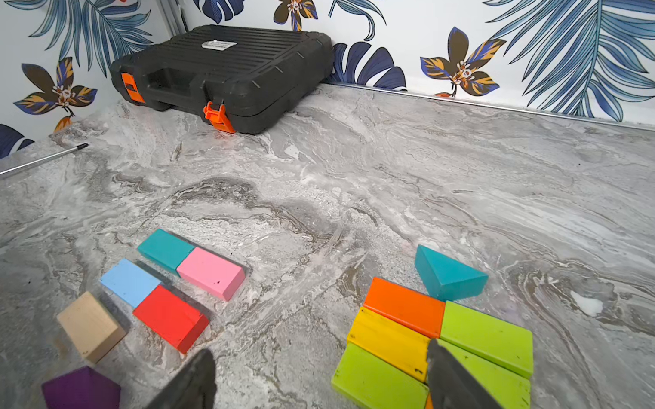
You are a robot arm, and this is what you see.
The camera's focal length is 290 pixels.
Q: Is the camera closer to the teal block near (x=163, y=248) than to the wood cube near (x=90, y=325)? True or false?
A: False.
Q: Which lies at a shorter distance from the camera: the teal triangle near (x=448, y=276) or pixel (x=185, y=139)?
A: teal triangle near (x=448, y=276)
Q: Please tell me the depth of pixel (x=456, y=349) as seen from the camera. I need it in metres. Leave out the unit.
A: 0.213
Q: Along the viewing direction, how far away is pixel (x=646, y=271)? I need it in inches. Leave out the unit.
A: 10.3
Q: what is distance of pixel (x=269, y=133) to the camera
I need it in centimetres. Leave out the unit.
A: 47.4
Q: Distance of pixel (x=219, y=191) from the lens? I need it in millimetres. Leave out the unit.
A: 378
